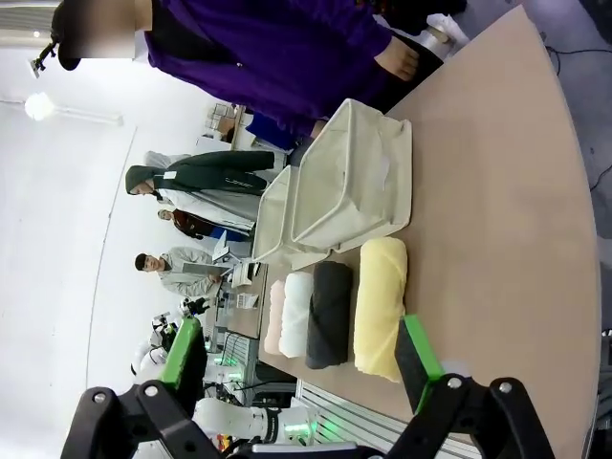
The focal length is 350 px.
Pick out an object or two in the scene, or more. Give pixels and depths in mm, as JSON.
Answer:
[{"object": "yellow towel", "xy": [380, 307], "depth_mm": 508}]

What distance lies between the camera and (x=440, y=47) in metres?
1.709

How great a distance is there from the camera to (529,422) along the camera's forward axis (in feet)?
0.231

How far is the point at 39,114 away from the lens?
15.041 feet

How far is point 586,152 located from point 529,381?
3.650 ft

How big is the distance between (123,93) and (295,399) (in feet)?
18.268

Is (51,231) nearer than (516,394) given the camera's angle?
No

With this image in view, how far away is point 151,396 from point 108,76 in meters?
5.970

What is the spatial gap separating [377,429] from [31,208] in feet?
20.158

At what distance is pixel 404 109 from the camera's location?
64.7cm

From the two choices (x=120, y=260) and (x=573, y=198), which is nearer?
(x=573, y=198)

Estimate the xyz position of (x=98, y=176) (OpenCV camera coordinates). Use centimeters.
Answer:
(-369.3, -106.5, 532.9)

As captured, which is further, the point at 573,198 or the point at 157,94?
the point at 157,94

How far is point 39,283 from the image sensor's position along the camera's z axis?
4.228 m

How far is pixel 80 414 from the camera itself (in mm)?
73

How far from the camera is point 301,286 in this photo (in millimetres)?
841

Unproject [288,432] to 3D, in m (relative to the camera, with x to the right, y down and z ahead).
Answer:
(-0.062, 0.638, 1.005)

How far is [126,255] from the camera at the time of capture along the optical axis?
5.182m
